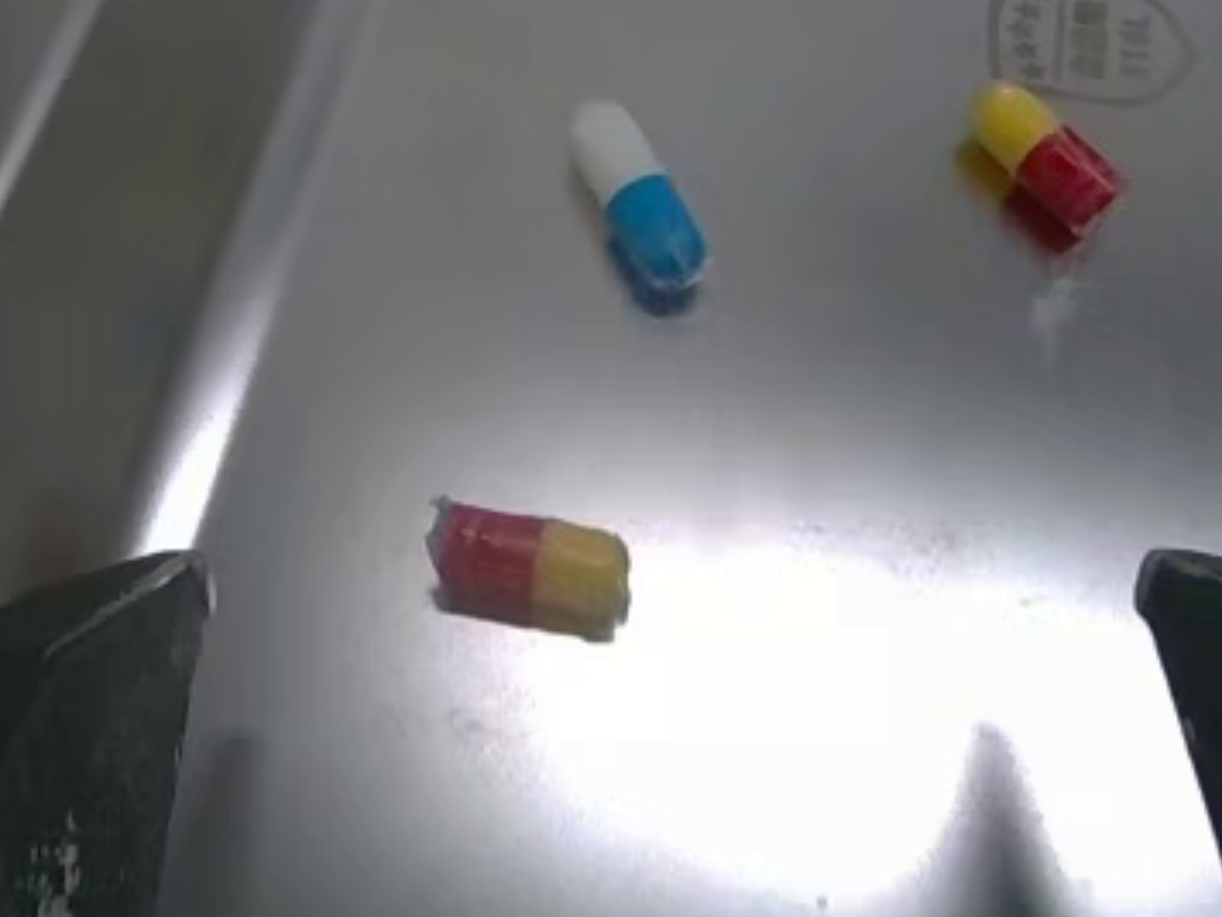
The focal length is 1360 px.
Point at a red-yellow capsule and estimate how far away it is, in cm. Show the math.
Location: (530, 564)
Edges: (427, 551), (629, 591)
Span in pixels = √((629 − 427)² + (591 − 551)²) = 206 px
Actual span ≈ 1.9 cm
Depth = focal length × actual span ÷ span in pixels = 1360 × 1.9 ÷ 206 = 12.5 cm
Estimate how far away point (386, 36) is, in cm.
16.1
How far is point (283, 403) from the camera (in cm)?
13.8
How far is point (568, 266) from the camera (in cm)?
14.5
